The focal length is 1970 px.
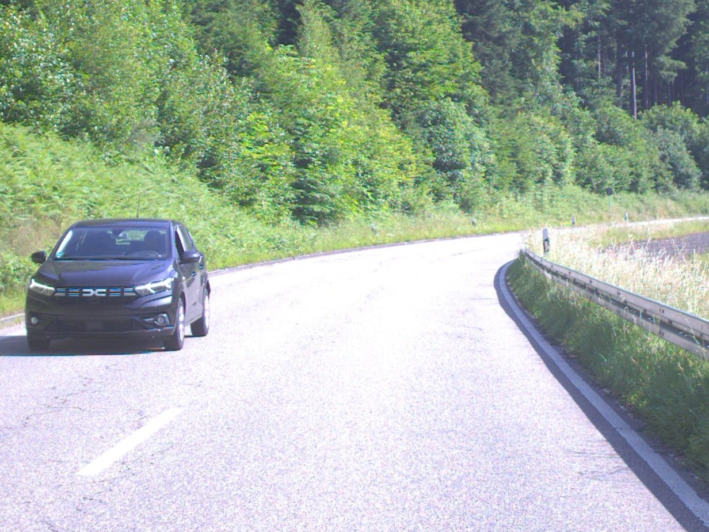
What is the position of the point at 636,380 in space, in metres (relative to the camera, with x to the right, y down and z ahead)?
(2.43, 0.98, 16.95)

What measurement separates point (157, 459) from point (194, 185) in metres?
49.0

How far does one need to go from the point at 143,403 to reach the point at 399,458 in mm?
4152

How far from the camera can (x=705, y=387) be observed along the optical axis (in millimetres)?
13619

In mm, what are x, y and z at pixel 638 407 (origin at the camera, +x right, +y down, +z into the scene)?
(2344, 1159, 16236)

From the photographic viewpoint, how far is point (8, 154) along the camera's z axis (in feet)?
118

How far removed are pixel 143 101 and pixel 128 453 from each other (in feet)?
140

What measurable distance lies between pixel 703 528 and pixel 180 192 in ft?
147

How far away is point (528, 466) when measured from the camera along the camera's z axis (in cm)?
1248

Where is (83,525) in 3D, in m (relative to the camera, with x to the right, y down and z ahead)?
(-1.35, 1.29, 9.87)

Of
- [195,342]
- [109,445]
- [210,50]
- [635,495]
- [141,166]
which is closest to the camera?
[635,495]

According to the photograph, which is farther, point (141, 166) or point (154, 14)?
point (154, 14)

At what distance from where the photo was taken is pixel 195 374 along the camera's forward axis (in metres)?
19.3

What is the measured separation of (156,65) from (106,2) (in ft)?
23.0

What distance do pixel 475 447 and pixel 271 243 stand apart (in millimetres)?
47873

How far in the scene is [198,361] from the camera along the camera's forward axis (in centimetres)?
2114

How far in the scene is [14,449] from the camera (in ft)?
43.2

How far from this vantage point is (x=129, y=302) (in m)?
22.9

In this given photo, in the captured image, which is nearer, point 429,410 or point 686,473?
point 686,473

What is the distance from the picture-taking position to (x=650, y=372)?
16631 mm

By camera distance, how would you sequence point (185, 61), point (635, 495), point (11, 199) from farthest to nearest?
point (185, 61) → point (11, 199) → point (635, 495)

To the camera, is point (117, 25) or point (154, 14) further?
point (154, 14)

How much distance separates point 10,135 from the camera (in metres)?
39.2
